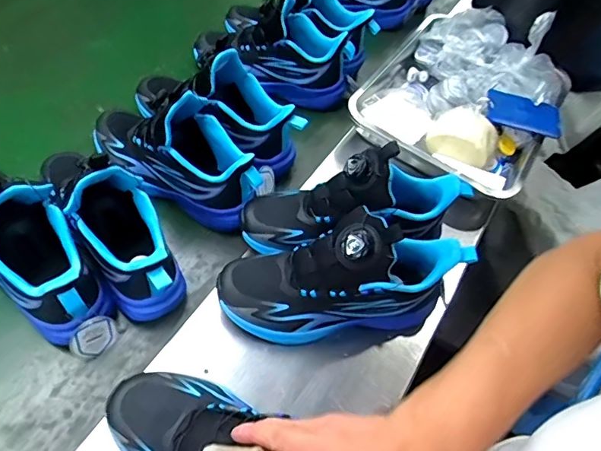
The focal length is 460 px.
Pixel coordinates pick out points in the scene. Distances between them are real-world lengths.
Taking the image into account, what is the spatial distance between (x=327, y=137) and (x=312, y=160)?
7.5cm

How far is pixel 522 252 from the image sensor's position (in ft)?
3.465

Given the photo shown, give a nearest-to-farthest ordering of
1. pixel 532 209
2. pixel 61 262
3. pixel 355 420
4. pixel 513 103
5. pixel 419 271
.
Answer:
pixel 355 420 < pixel 61 262 < pixel 419 271 < pixel 513 103 < pixel 532 209

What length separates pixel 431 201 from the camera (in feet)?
1.809

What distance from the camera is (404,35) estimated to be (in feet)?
3.199

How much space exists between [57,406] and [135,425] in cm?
12.7

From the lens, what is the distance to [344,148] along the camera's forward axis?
713 mm

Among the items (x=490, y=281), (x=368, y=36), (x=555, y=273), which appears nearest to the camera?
(x=555, y=273)

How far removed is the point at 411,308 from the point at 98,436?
1.114ft

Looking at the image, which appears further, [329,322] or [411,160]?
[411,160]

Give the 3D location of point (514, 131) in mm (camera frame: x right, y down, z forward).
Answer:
(322, -142, 707)

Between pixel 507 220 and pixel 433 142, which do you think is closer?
pixel 433 142

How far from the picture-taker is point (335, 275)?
45.1cm

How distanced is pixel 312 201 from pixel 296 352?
169 mm

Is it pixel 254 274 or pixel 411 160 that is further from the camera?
pixel 411 160

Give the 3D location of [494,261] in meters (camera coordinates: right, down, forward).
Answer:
(0.449, 0.083, 1.085)

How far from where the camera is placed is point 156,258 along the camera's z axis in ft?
1.429

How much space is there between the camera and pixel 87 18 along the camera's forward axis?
788 mm

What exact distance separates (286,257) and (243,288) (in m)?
0.056

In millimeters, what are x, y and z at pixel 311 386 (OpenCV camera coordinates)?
(11, 172, 488)

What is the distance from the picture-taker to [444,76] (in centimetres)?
78.2

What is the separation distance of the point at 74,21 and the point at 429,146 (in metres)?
0.638

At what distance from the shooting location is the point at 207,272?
0.561 meters
